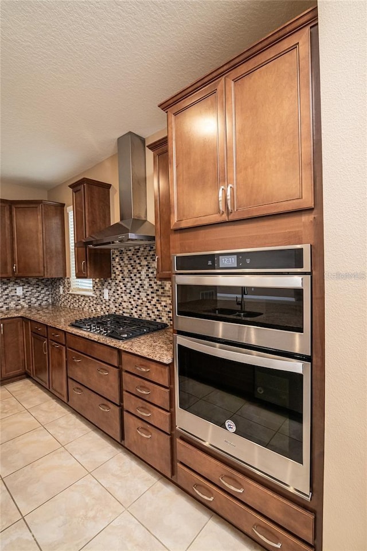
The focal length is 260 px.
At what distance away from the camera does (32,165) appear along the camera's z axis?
3275 mm

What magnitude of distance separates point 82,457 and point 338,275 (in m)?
2.30

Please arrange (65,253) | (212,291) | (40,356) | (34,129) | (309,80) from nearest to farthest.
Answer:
(309,80) < (212,291) < (34,129) < (40,356) < (65,253)

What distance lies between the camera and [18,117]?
7.37ft

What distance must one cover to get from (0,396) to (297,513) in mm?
3380

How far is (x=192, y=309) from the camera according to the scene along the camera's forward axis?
1.53m

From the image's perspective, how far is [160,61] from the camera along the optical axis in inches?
66.2

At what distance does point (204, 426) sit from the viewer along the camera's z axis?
1.52 m

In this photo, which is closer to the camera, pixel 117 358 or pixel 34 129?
pixel 117 358

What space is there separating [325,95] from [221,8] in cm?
83

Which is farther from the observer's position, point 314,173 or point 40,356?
point 40,356

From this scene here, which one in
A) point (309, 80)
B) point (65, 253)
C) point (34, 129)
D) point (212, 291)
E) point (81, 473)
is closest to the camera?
point (309, 80)

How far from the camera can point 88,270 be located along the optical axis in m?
3.03

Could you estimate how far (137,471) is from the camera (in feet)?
6.38

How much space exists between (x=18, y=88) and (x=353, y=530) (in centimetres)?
310

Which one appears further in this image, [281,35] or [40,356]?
[40,356]

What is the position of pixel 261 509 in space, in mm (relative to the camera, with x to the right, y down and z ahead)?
(392, 1182, 1318)

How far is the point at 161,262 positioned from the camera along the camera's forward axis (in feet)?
6.91

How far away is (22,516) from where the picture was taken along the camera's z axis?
5.34 feet

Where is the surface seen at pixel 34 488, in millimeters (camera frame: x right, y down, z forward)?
(-1043, 1488, 1824)

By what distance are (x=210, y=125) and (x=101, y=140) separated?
5.70 feet

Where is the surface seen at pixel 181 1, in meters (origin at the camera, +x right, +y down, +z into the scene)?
(-0.01, -1.36, 1.30)

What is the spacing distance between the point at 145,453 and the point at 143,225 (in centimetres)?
184
